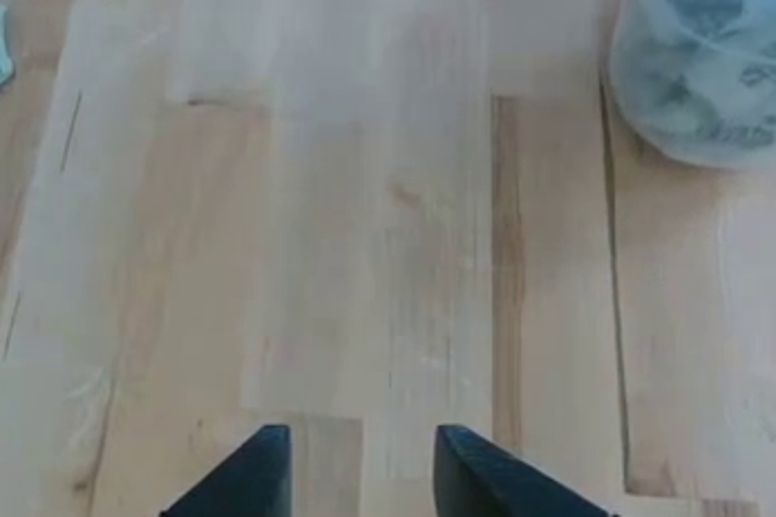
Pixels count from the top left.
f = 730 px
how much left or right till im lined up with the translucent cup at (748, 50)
Should be 11.4 cm right.
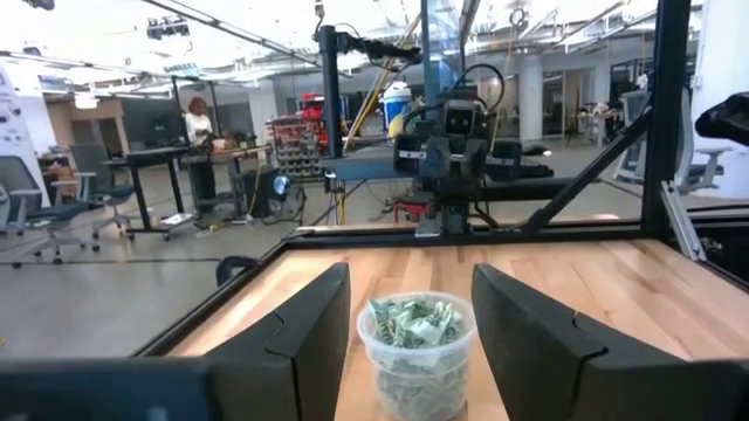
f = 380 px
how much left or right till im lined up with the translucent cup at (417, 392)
Should be 1.9 cm right.
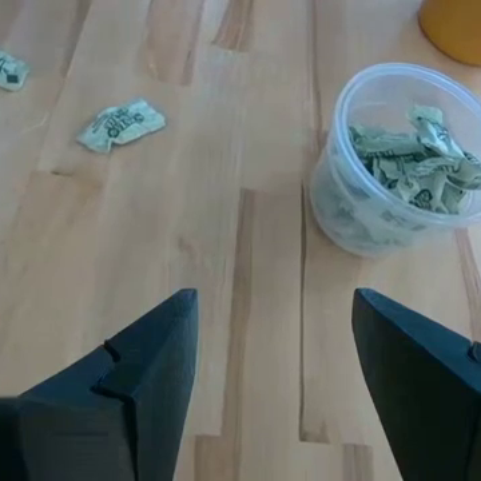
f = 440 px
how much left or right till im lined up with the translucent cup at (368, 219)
Should be 5.8 cm right.
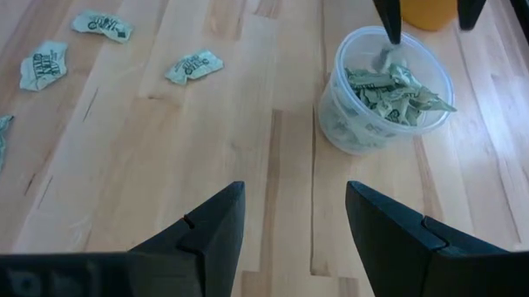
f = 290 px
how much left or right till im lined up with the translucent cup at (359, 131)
Should be 6.0 cm right.
